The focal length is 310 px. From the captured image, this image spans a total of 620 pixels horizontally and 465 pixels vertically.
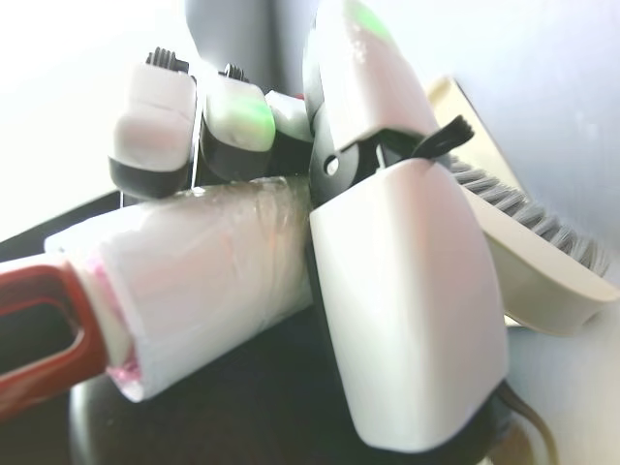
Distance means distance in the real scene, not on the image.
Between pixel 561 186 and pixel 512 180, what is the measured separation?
0.028 meters

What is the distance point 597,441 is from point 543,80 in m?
0.278

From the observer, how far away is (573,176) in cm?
15.3

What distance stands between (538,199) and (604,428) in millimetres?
195

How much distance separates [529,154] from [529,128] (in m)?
0.015

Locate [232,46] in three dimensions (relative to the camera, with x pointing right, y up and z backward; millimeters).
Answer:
(-89, 226, -336)

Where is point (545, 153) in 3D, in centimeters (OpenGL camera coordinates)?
(12.5, 5.2, -15.9)

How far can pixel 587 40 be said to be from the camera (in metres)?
0.123

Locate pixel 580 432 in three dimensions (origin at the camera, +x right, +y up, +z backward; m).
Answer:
(0.226, -0.154, -0.242)

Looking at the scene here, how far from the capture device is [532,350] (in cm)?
24.9

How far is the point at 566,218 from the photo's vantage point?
16.7 cm

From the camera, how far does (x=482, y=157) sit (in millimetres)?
189

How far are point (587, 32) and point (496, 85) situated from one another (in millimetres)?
46

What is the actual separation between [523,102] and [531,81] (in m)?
0.011

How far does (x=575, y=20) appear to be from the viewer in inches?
4.86

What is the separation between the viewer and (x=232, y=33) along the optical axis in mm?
327

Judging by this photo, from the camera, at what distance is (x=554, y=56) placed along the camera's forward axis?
135mm

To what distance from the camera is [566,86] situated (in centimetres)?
13.7
